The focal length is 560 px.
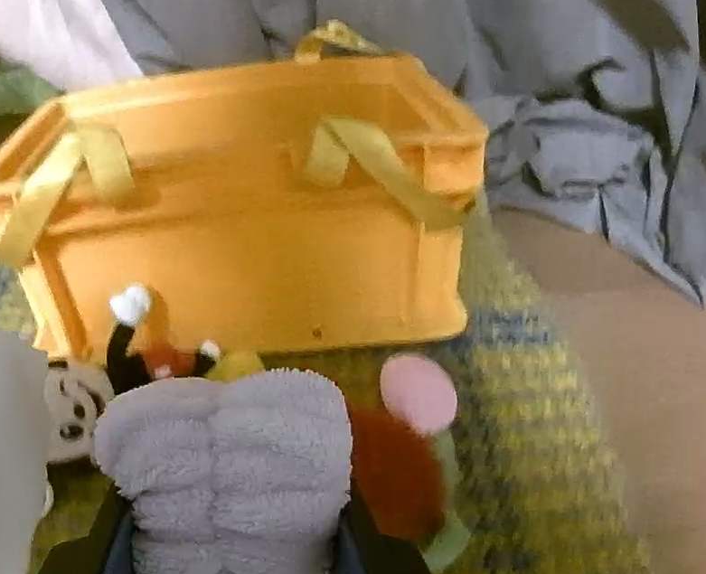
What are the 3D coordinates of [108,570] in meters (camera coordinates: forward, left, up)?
(0.074, 0.038, -0.045)

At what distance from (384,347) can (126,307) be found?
161mm

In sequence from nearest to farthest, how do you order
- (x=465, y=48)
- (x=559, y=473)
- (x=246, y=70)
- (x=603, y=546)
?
(x=603, y=546)
(x=559, y=473)
(x=246, y=70)
(x=465, y=48)

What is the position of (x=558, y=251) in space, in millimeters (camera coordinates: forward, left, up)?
(470, -182, 34)

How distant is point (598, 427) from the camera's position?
30.2 centimetres

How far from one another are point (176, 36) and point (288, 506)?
44.8 cm

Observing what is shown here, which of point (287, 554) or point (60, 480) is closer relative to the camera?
point (287, 554)

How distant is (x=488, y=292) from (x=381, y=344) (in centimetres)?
10.7

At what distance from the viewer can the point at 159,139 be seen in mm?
417

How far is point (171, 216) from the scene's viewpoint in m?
0.278

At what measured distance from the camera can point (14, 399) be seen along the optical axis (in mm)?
132

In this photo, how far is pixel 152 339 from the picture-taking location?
331 millimetres

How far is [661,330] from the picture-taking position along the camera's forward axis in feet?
1.269

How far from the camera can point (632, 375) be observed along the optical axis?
347mm

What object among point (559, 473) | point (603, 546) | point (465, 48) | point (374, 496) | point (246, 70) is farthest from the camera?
point (465, 48)

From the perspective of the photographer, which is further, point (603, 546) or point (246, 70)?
point (246, 70)

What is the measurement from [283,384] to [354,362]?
0.782 feet

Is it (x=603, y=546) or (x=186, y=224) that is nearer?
(x=603, y=546)

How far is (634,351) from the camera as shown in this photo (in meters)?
0.366

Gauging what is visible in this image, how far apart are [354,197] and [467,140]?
67 mm

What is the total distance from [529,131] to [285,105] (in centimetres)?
23.4

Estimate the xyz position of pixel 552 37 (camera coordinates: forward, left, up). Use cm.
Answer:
(45.1, -19.1, 22.6)

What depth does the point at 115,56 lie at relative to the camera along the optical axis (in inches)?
19.43
